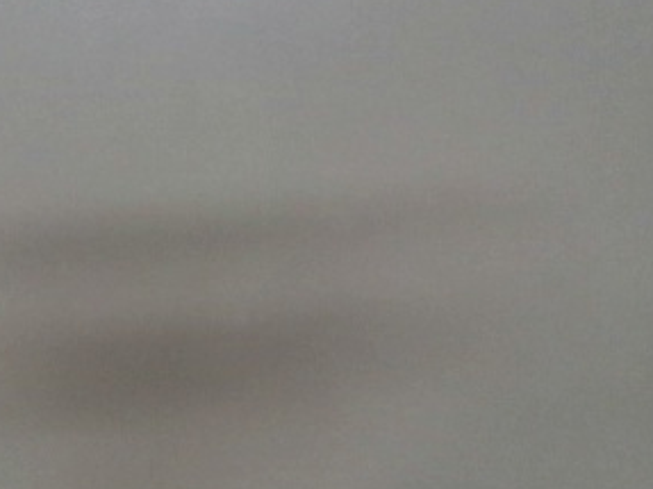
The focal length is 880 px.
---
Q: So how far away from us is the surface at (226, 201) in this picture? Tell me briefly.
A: 22.6 inches or so.
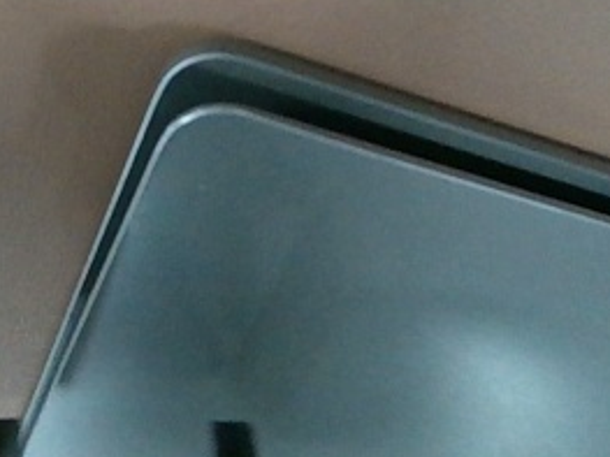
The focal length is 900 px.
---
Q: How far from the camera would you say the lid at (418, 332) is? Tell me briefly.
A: About 7.4 inches from the camera.
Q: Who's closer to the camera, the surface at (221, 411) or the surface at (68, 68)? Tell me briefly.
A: The surface at (68, 68), by the look of it.
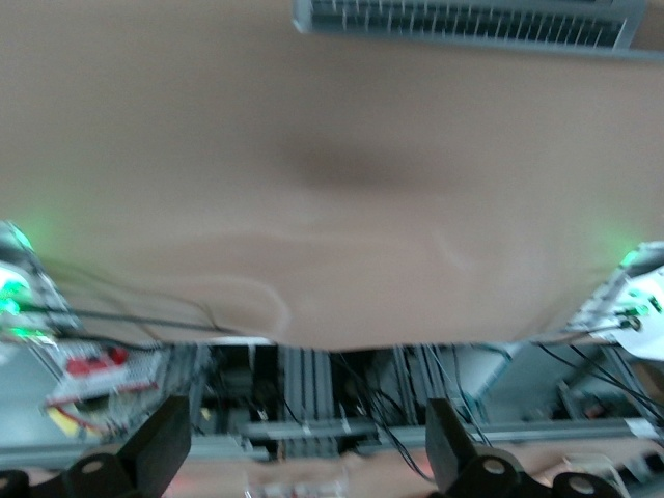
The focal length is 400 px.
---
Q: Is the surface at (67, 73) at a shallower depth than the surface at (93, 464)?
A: No.
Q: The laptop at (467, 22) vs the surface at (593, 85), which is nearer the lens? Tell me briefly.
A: The laptop at (467, 22).
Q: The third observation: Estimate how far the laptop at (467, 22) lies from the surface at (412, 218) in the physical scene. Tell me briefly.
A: roughly 9.0 inches
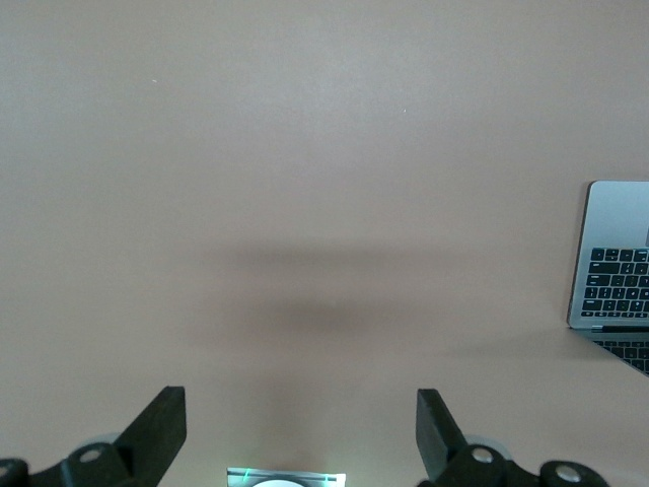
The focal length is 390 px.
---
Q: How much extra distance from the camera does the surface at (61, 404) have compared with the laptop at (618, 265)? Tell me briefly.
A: Around 3.6 inches deeper.
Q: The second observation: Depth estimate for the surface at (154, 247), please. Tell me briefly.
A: Depth: 6.5 inches.
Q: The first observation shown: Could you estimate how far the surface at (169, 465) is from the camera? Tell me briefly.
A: That's 24.4 inches.
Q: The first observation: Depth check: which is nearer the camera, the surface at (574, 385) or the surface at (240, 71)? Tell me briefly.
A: The surface at (240, 71) is nearer.
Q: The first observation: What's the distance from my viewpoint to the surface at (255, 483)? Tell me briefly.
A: The depth is 24.9 inches.
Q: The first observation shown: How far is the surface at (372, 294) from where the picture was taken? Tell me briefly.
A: Looks like 23.9 inches.
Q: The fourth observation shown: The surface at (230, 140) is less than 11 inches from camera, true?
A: No.
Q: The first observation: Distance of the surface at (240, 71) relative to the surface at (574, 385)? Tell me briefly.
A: They're about 12.5 inches apart.
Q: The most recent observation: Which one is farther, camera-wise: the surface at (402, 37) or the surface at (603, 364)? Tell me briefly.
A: The surface at (603, 364) is more distant.
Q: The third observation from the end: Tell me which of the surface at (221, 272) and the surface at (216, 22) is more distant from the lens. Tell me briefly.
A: The surface at (221, 272), it's more distant.
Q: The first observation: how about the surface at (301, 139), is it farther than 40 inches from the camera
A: No.
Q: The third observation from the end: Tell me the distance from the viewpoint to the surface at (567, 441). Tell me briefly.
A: The camera is 8.4 inches from the surface at (567, 441).
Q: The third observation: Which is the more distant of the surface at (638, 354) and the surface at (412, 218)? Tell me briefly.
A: The surface at (638, 354) is more distant.
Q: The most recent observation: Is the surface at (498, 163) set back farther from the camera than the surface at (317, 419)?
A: No.
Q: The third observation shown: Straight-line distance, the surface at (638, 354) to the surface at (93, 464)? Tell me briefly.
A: I get 33.8 inches.
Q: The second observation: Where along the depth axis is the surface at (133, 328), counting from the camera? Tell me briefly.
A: Roughly 7.0 inches from the viewpoint.
